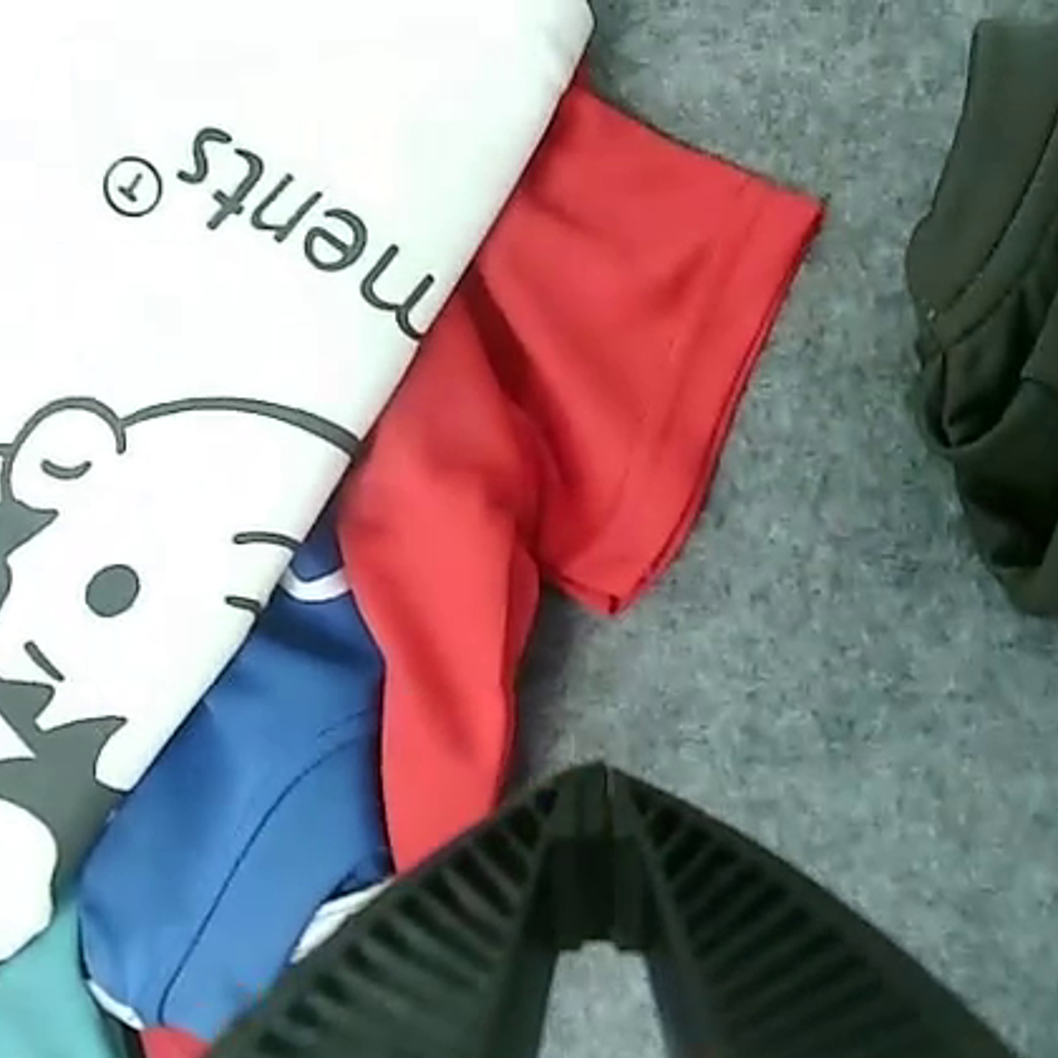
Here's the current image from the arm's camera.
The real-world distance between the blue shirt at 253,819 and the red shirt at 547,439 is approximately 9.9 cm.
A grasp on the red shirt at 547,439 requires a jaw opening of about 6.6 cm.
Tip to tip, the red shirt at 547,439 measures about 14.2 cm.
